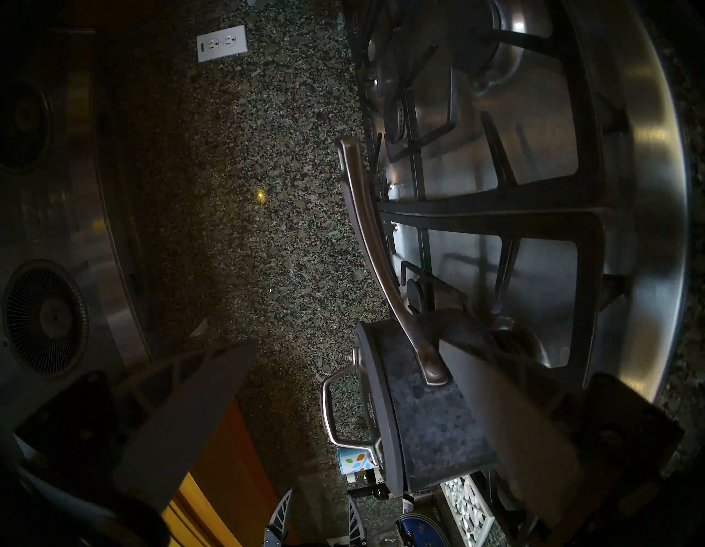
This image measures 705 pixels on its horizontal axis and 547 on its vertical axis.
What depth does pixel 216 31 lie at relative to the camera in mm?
487

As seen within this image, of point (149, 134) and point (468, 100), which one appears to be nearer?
point (468, 100)

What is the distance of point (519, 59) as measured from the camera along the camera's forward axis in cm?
12.6

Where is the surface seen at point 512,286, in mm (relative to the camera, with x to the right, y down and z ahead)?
(116, 11, 180)

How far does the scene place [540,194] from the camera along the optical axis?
0.447 ft

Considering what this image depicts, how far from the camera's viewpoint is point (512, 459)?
0.226 ft

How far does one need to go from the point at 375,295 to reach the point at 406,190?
344 millimetres

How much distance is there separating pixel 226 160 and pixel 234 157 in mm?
19

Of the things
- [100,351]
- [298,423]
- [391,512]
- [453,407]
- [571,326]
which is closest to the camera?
[571,326]

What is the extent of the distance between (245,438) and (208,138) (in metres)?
0.764

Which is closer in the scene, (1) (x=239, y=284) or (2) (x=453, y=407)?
(2) (x=453, y=407)

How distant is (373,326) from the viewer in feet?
0.703

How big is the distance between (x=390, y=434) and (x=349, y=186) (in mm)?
157

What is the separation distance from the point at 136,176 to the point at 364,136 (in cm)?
52.4

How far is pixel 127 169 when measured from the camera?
52.9cm

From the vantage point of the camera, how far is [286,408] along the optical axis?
705mm

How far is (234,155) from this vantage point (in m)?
0.557

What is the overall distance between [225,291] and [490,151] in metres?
0.604

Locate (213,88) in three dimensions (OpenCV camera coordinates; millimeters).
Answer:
(-292, -397, 520)

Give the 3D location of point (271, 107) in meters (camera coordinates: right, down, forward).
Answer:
(-0.165, -0.354, 0.545)

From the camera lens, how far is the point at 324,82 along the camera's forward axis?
545 millimetres

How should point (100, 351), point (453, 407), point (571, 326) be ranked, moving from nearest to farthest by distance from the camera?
point (571, 326), point (453, 407), point (100, 351)

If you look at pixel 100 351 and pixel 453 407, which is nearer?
pixel 453 407
